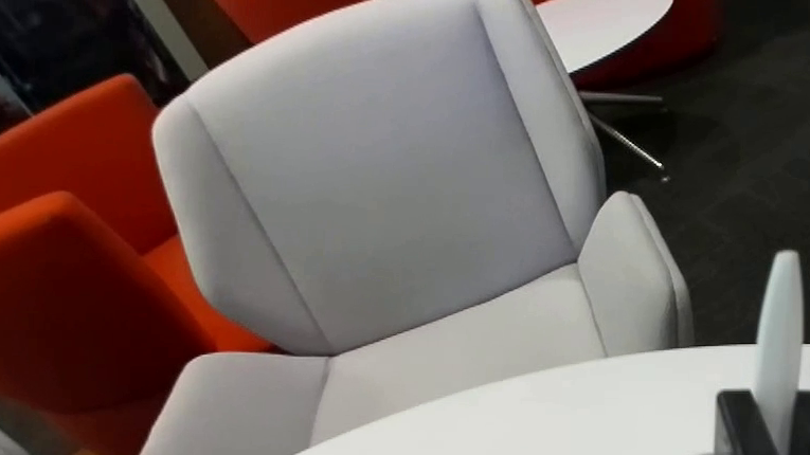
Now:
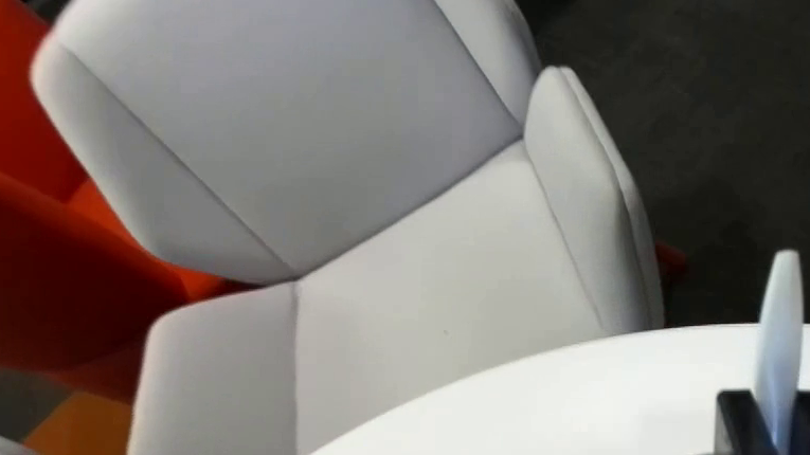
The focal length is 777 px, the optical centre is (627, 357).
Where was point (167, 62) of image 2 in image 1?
[277, 137]
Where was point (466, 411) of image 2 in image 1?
[519, 405]
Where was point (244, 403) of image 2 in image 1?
[255, 450]
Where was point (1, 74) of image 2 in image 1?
[106, 149]
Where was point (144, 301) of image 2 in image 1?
[175, 358]
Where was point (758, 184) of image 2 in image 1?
hidden
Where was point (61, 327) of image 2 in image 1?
[88, 368]
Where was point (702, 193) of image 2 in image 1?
hidden
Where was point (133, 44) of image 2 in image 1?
[253, 116]
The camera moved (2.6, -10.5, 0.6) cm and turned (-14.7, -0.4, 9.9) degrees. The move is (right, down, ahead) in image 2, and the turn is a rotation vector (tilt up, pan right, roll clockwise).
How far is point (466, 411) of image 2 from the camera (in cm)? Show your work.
In image 1: (519, 405)
Lens distortion: small
With the camera's turn undone = (519, 405) rotated by (14.7, 0.4, -9.9) degrees = (516, 223)
Disparity in y = 223 - 411 = -188 px
Pixels from centre = 223 - 357 = -134 px
Depth = (focal length · move down - pixels from centre · move ahead) / disparity = (777 · (-10.5) - (-134) · 0.6) / (-188) = (-8158.5 - (-80.4)) / (-188) = -8078.1 / (-188) = 43.0 cm
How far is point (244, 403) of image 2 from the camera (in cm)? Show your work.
In image 1: (255, 450)
Lens distortion: small
With the camera's turn undone = (255, 450) rotated by (14.7, 0.4, -9.9) degrees = (269, 312)
Disparity in y = 312 - 403 = -91 px
Pixels from centre = 312 - 357 = -45 px
Depth = (focal length · move down - pixels from centre · move ahead) / disparity = (777 · (-10.5) - (-45) · 0.6) / (-91) = (-8158.5 - (-27)) / (-91) = -8131.5 / (-91) = 89.4 cm
